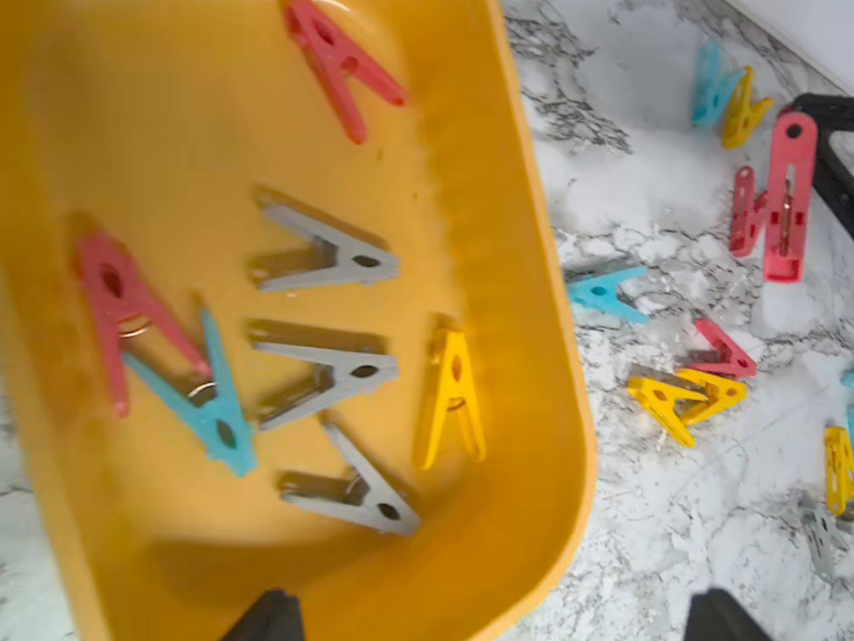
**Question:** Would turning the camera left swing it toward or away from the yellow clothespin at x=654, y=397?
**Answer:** Away from

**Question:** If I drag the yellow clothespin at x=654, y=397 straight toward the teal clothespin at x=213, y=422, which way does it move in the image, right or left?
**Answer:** Left

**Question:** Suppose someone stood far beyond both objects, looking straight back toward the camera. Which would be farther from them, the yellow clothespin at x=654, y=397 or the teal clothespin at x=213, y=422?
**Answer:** The teal clothespin

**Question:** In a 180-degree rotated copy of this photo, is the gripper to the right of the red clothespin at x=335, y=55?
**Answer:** No

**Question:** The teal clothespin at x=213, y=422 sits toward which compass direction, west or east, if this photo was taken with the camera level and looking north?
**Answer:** West

